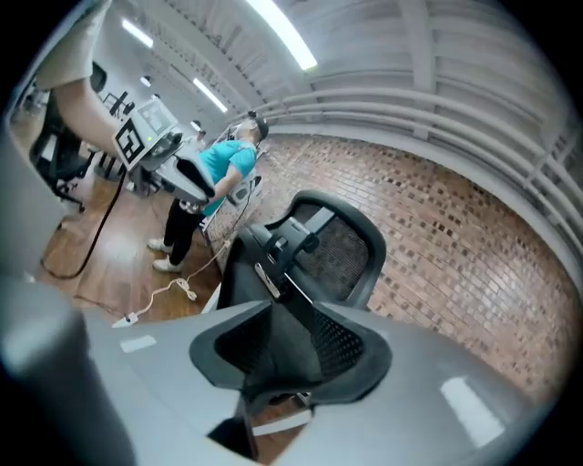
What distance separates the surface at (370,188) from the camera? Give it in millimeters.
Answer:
1088 mm
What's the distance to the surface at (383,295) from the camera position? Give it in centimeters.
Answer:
77.7 cm
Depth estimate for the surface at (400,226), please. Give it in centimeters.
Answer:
86.6 cm
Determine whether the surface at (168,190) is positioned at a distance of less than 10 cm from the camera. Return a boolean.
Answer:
false
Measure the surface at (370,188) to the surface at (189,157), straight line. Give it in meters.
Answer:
1.264 m
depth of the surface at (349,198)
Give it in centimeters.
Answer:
115.7 cm
